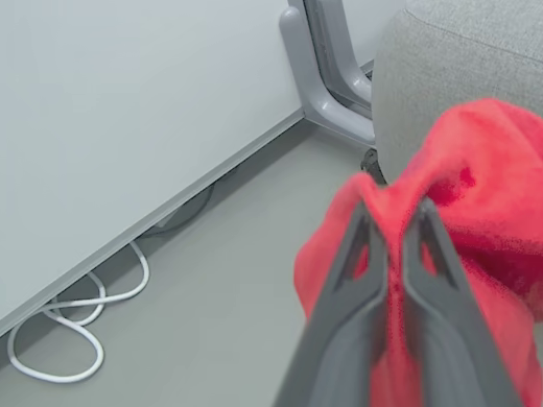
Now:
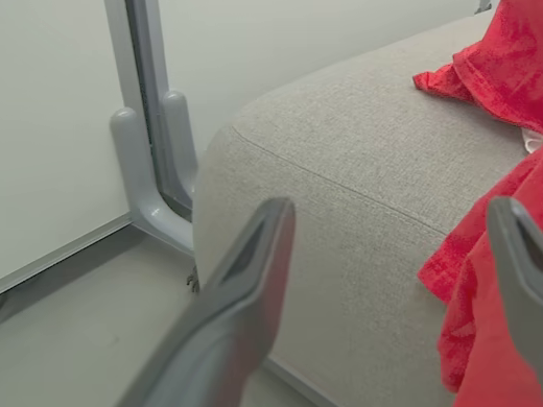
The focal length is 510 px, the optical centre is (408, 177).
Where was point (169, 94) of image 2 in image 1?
out of view
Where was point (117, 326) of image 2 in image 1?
[306, 208]
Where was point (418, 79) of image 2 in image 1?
out of view
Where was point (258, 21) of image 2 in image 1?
out of view
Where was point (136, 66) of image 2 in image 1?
out of view
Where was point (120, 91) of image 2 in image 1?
out of view
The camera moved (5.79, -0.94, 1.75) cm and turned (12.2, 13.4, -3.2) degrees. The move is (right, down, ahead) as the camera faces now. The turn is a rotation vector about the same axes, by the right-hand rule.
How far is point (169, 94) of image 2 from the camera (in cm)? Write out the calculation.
In image 1: out of view, so can't triangulate
Depth ~ 74.6 cm
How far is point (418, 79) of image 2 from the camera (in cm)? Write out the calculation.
In image 1: out of view, so can't triangulate
Depth ~ 50.9 cm
